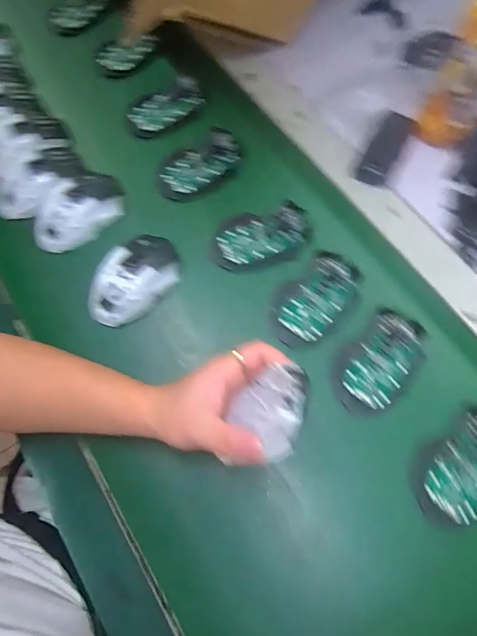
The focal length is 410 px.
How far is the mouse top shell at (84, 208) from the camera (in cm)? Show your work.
Opposite edges: (33, 233), (121, 191)
Real size: about 11.7 cm
Size in the image = sqrt((121 - 33)^2 + (233 - 191)^2) = 98 px
Distance from the camera = focal length * real size / size in the image = 410 * 11.7 / 98 = 48.9 cm
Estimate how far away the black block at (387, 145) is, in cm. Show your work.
Opposite edges: (402, 114), (365, 183)
Real size: about 9.8 cm
Size in the image = sqrt((402 - 365)^2 + (183 - 114)^2) = 78 px
Distance from the camera = focal length * real size / size in the image = 410 * 9.8 / 78 = 51.5 cm
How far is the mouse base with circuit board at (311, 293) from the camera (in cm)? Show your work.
Opposite edges: (350, 262), (280, 340)
Real size: about 11.7 cm
Size in the image = sqrt((350 - 280)^2 + (340 - 262)^2) = 105 px
Distance from the camera = focal length * real size / size in the image = 410 * 11.7 / 105 = 45.7 cm
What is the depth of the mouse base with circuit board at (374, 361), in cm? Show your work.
Opposite edges: (416, 321), (347, 408)
Real size: about 11.4 cm
Size in the image = sqrt((416 - 347)^2 + (408 - 321)^2) = 111 px
Distance from the camera = focal length * real size / size in the image = 410 * 11.4 / 111 = 42.1 cm
